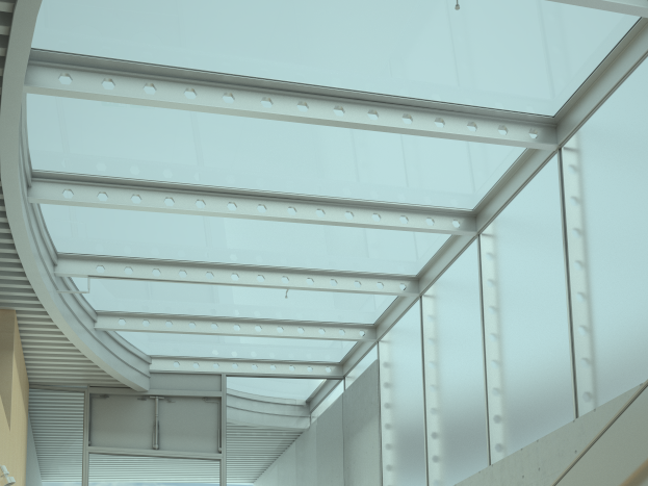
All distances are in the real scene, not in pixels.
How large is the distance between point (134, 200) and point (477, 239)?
11.7 feet

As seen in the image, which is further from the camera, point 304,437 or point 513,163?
point 304,437

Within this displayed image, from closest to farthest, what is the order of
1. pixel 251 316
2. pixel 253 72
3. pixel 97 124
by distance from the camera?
1. pixel 253 72
2. pixel 97 124
3. pixel 251 316

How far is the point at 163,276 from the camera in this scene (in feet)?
34.9

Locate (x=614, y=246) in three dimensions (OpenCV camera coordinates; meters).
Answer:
(2.31, 0.01, 7.30)

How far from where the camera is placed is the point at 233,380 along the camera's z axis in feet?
45.6

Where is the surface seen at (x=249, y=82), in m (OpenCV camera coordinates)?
(-0.57, -1.18, 7.79)

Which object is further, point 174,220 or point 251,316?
point 251,316

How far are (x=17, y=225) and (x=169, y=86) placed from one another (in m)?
2.03

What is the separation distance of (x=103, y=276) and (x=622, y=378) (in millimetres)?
6022

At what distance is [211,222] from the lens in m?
9.88

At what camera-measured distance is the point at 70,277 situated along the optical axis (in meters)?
10.9

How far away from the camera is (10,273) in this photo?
9643 mm

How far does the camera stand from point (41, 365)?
40.4 ft

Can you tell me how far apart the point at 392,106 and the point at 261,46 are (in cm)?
130

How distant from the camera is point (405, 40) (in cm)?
745

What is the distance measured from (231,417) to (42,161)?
5.98m

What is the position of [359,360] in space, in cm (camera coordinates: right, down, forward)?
(53, 172, 1367)

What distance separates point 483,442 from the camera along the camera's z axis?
902 cm

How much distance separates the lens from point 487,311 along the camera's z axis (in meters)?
9.44

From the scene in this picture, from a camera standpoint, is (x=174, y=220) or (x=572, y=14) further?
(x=174, y=220)

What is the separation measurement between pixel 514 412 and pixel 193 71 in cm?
404

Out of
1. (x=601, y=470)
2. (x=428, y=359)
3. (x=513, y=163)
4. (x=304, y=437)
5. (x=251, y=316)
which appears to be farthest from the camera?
(x=304, y=437)
